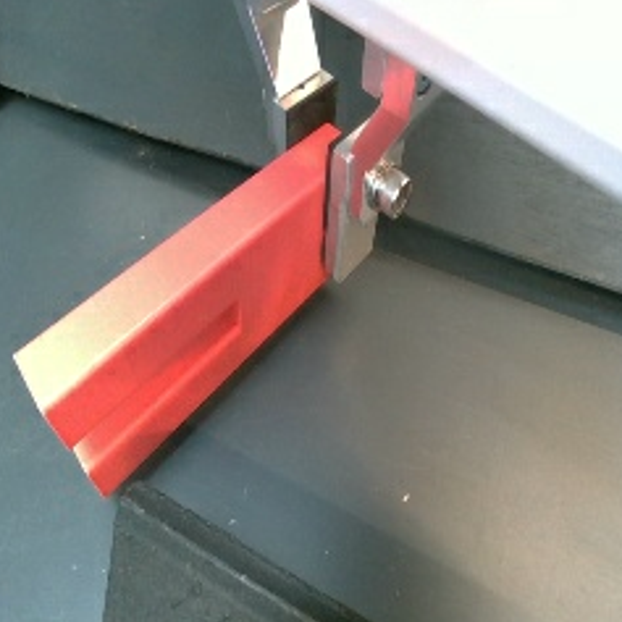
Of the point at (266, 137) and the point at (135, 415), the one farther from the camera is the point at (266, 137).
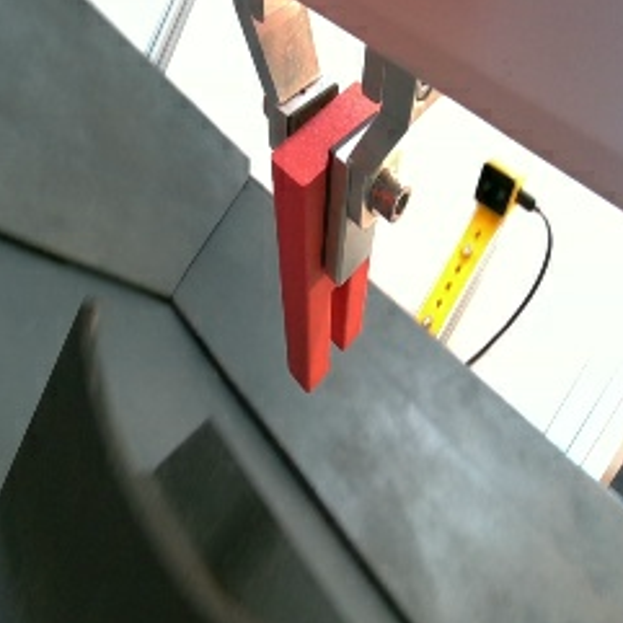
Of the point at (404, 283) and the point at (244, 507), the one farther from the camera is the point at (404, 283).
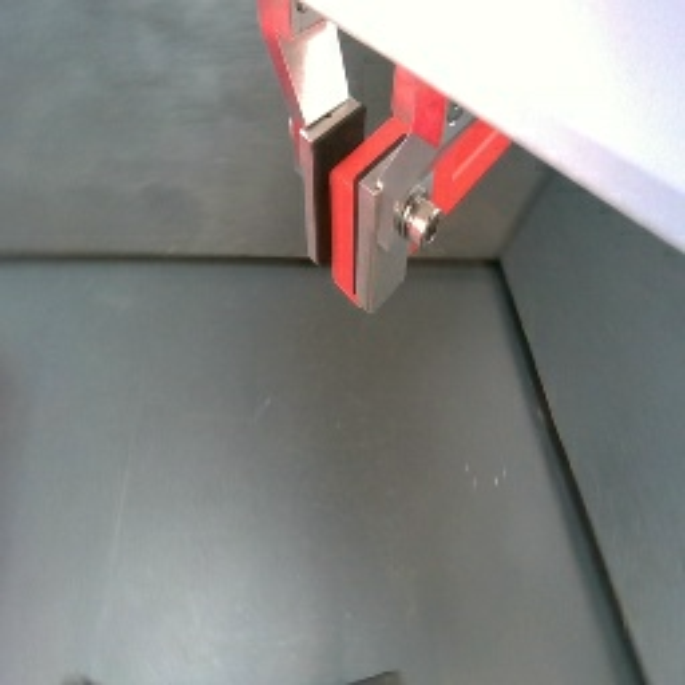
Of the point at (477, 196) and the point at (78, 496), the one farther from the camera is the point at (477, 196).
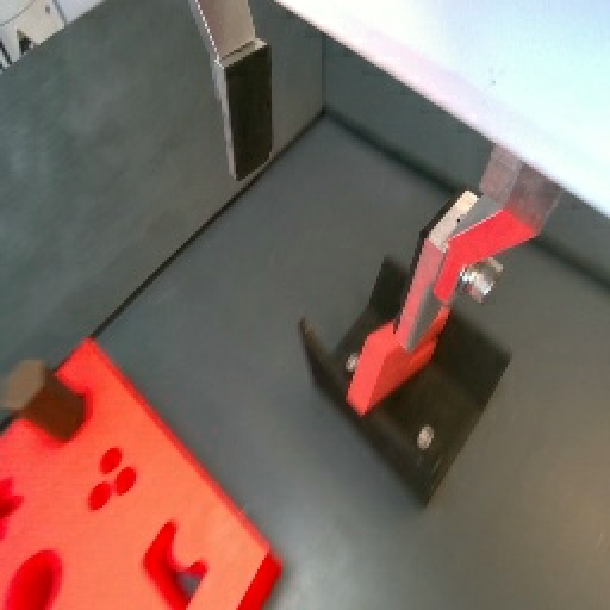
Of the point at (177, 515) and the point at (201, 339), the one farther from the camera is the point at (201, 339).
